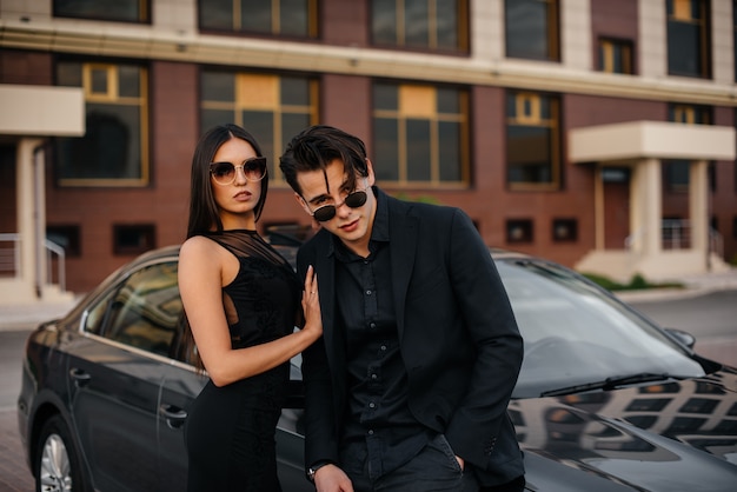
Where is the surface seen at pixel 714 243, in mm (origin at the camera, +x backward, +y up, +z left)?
(-35031, 115, -13494)

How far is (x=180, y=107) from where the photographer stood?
82.7 ft

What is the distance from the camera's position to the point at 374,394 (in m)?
2.62

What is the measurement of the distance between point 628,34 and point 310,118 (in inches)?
529

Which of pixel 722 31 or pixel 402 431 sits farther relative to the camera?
pixel 722 31

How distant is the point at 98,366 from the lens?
14.6 ft

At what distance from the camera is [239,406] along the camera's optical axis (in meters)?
2.90

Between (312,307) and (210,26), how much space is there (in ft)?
80.1

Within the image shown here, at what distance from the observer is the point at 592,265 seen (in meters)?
31.4

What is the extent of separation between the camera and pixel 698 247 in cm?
3152

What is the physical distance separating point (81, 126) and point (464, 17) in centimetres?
1422

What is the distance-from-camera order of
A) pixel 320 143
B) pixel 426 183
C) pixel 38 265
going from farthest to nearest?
pixel 426 183, pixel 38 265, pixel 320 143

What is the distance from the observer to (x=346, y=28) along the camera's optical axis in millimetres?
27609

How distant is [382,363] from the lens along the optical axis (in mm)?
2588

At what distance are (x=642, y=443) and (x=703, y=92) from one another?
1382 inches

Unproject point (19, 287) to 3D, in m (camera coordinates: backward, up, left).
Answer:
(-20.61, -0.96, 8.02)

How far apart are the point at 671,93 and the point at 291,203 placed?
1668 cm

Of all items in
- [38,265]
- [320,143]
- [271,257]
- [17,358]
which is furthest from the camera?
[38,265]

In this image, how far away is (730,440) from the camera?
2900 mm

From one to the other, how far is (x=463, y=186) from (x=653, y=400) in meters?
26.8

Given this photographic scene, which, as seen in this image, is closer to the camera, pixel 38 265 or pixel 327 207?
pixel 327 207

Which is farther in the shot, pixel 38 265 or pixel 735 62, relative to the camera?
pixel 735 62

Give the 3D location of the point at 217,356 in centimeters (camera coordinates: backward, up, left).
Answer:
(-282, -35, 48)
